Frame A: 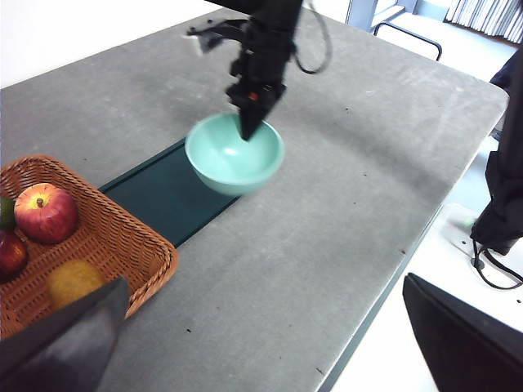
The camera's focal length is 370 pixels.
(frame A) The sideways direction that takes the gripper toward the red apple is left.
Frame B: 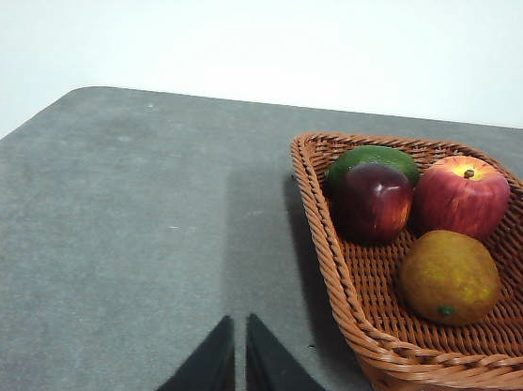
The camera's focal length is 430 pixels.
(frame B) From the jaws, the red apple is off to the right as seen in the photo.
